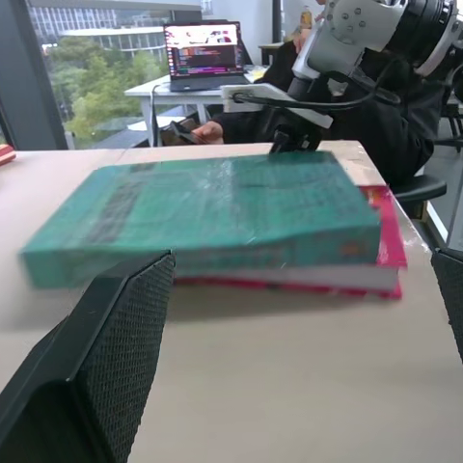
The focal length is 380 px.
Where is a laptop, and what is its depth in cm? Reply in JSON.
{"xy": [206, 49], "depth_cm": 125.4}
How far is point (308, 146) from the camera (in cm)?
40.5
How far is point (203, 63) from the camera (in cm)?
126.7
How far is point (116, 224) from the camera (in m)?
0.279
